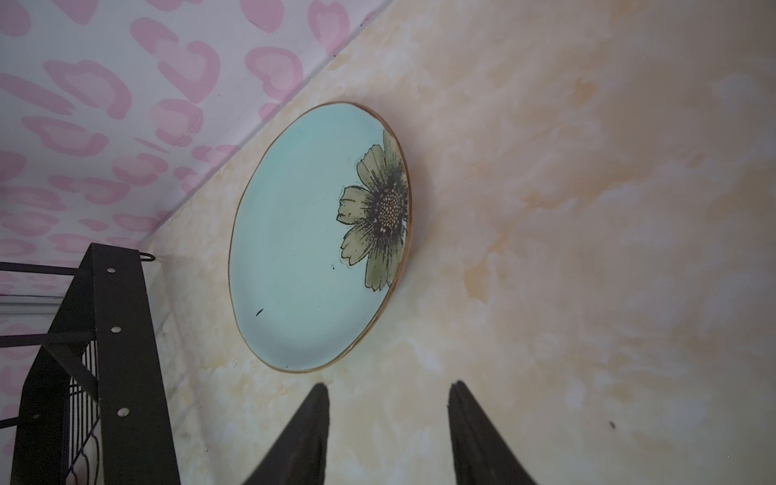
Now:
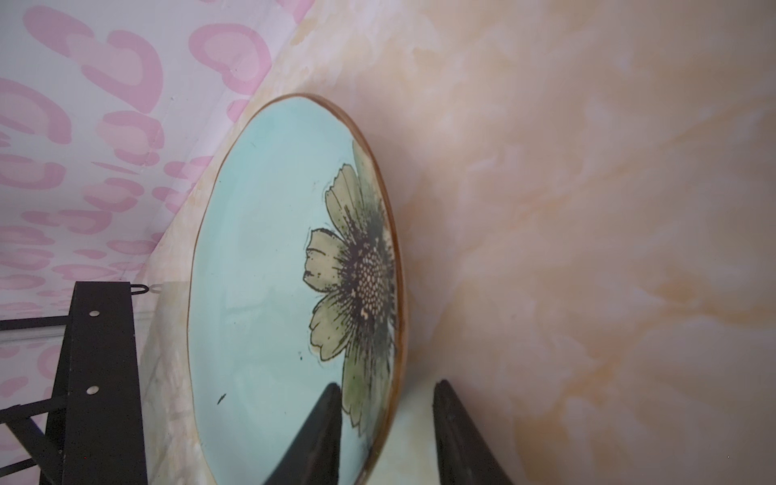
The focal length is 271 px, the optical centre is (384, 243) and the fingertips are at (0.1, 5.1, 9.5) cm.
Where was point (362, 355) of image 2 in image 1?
[381, 253]
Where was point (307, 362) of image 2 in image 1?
[338, 269]
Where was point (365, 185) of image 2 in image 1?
[390, 154]
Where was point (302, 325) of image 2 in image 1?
[334, 248]
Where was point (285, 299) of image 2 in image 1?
[319, 235]
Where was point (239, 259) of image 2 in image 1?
[279, 214]
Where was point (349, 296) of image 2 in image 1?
[372, 223]
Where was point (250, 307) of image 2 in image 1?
[287, 246]
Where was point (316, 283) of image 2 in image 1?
[347, 220]
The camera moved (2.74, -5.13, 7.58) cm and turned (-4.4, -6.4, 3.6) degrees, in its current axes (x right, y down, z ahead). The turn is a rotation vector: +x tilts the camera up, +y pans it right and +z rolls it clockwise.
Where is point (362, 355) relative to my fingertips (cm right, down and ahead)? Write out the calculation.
Match in image 1: (381, 253)
Lens distortion: small
Corrected for the turn = (381, 253) rotated by (4.4, 6.4, -3.6) degrees = (411, 231)
Shift in y = 231 − 355 = -124 px
Pixels from centre = 231 − 243 = -12 px
Depth = (focal length × move down − pixels from centre × move ahead) / shift = (271 × (-5.13) − (-12) × 7.58) / (-124) = (-1390.23 − (-90.96)) / (-124) = -1299.27 / (-124) = 10.5 cm
Right of the camera ≈ -0.9 cm
Down from the camera ≈ 4.0 cm
From the fingertips = (right, down, depth) − fingertips = (-0.9, 4.0, 10.5) − (0.1, 5.1, 9.5) = (-1.0, -1.1, 1.0) cm
Between the fingers? maybe
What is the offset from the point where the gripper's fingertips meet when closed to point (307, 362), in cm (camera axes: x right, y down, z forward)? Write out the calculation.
Match in image 1: (338, 269)
Lens distortion: small
Corrected for the turn = (338, 269) rotated by (4.4, 6.4, -3.6) degrees = (370, 250)
Shift in y = 250 − 362 = -112 px
Pixels from centre = 250 − 243 = 7 px
Depth = (focal length × move down − pixels from centre × move ahead) / shift = (271 × (-5.13) − 7 × 7.58) / (-112) = (-1390.23 − 53.06) / (-112) = -1443.29 / (-112) = 12.9 cm
Right of the camera ≈ -3.7 cm
Down from the camera ≈ 5.3 cm
From the fingertips = (right, down, depth) − fingertips = (-3.7, 5.3, 12.9) − (0.1, 5.1, 9.5) = (-3.8, 0.2, 3.4) cm
Between the fingers? no
